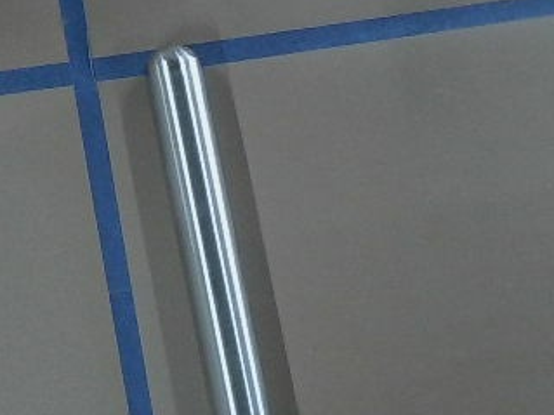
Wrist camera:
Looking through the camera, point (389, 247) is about 36.0 centimetres away.
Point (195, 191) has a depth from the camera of 33.3 centimetres.
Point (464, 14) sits 36.4 centimetres from the camera.
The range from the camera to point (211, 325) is 33.4 centimetres.
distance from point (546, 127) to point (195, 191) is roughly 16.2 centimetres
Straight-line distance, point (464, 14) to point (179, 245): 16.2 centimetres.
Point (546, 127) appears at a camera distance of 37.0 centimetres.
